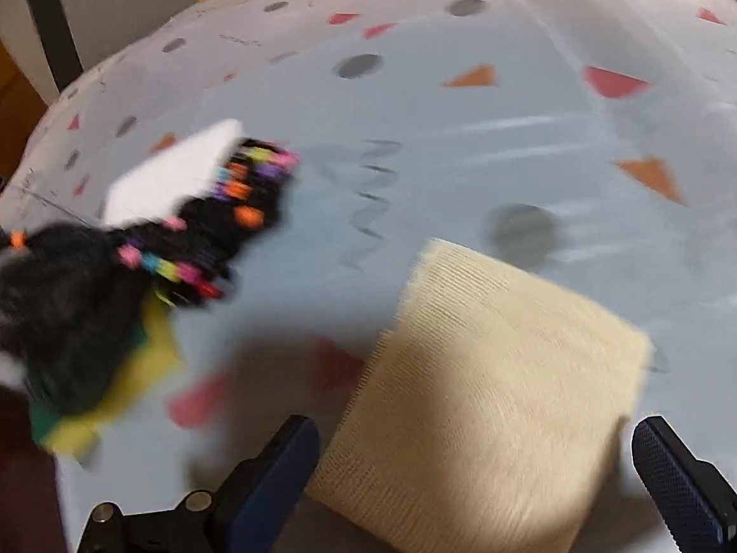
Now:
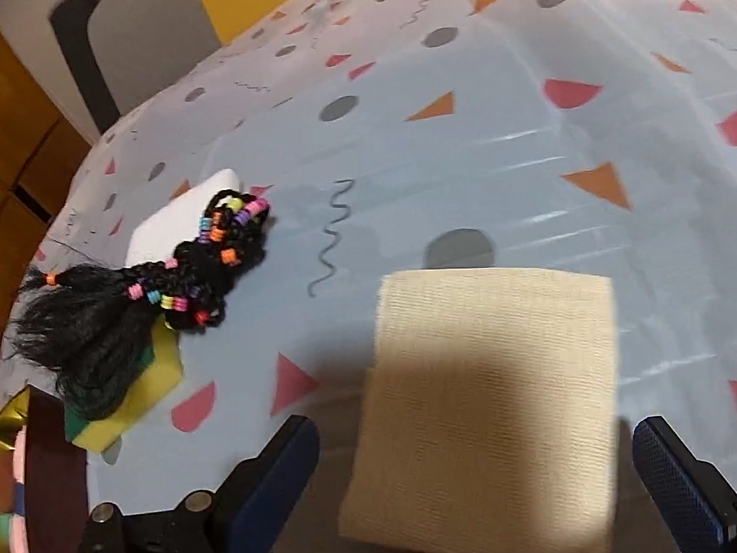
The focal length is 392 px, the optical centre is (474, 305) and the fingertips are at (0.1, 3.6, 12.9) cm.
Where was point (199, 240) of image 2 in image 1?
[216, 196]
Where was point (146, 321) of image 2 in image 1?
[138, 295]
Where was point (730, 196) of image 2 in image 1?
out of view
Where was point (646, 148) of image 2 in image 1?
[693, 148]
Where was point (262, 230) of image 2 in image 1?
[285, 190]
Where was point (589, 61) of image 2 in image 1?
[630, 56]
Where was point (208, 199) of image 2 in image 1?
[218, 149]
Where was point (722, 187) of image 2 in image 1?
out of view
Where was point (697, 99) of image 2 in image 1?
[729, 107]
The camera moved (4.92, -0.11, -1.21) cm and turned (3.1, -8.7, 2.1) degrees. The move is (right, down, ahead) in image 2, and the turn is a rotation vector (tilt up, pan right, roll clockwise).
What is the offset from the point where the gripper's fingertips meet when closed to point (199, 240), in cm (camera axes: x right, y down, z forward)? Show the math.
Match in image 1: (216, 196)
Lens distortion: too large to triangulate
Estimated depth ≈ 15.8 cm
Right of the camera ≈ -13.7 cm
Down from the camera ≈ -3.2 cm
From the fingertips = (right, down, depth) − fingertips = (-13.7, -3.2, 15.8) − (0.1, 3.6, 12.9) = (-13.8, -6.8, 2.9) cm
Between the fingers? no
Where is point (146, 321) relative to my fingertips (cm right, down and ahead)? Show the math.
Match in image 1: (138, 295)
Lens distortion: too large to triangulate
Estimated depth ≈ 14.3 cm
Right of the camera ≈ -16.3 cm
Down from the camera ≈ 0.8 cm
From the fingertips = (right, down, depth) − fingertips = (-16.3, 0.8, 14.3) − (0.1, 3.6, 12.9) = (-16.4, -2.8, 1.4) cm
Between the fingers? no
